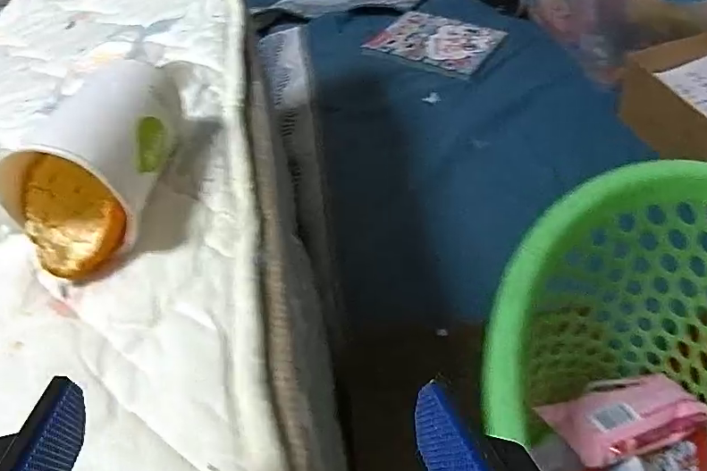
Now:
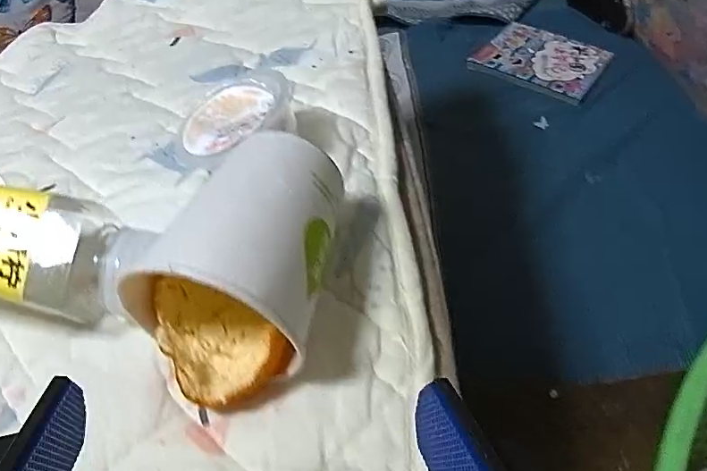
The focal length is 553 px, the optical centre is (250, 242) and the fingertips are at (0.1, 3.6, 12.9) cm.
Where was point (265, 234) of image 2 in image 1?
[101, 121]
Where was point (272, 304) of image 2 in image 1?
[105, 171]
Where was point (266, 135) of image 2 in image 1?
[118, 63]
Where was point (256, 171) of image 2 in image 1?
[102, 84]
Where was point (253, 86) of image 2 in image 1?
[121, 41]
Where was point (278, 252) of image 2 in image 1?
[112, 134]
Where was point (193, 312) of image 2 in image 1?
[59, 211]
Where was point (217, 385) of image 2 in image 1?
[72, 258]
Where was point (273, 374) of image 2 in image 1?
[117, 245]
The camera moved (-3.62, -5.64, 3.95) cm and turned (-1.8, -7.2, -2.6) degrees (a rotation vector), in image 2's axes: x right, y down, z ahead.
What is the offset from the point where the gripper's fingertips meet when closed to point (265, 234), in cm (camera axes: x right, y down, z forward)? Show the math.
Match in image 1: (101, 121)
Lens distortion: small
Without the rotation = (101, 121) rotated by (1.8, 7.2, 2.6) degrees = (178, 101)
Parallax in y = 101 - 234 = -133 px
Pixels from centre = 101 - 242 = -141 px
Depth = (focal length * move down - pixels from centre * move ahead) / parallax = (553 * (-5.64) - (-141) * 3.95) / (-133) = (-3118.92 - (-556.95)) / (-133) = -2561.97 / (-133) = 19.3 cm
Right of the camera = (x - centre x) * depth / focal length = (265 - 250) * 19.3 / 553 = 0.5 cm
Down from the camera = (y - centre y) * depth / focal length = (234 - 242) * 19.3 / 553 = -0.3 cm
Offset = (right, down, depth) - fingertips = (0.5, -0.3, 19.3) - (0.1, 3.6, 12.9) = (0.4, -3.9, 6.4) cm
Between the fingers? no
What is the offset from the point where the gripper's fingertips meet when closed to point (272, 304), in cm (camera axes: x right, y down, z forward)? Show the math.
Match in image 1: (105, 171)
Lens distortion: small
Without the rotation = (105, 171) rotated by (1.8, 7.2, 2.6) degrees = (180, 150)
Parallax in y = 150 - 304 = -154 px
Pixels from centre = 150 - 242 = -92 px
Depth = (focal length * move down - pixels from centre * move ahead) / parallax = (553 * (-5.64) - (-92) * 3.95) / (-154) = (-3118.92 - (-363.4)) / (-154) = -2755.52 / (-154) = 17.9 cm
Right of the camera = (x - centre x) * depth / focal length = (272 - 250) * 17.9 / 553 = 0.7 cm
Down from the camera = (y - centre y) * depth / focal length = (304 - 242) * 17.9 / 553 = 2.0 cm
Offset = (right, down, depth) - fingertips = (0.7, 2.0, 17.9) - (0.1, 3.6, 12.9) = (0.6, -1.6, 5.0) cm
Between the fingers? no
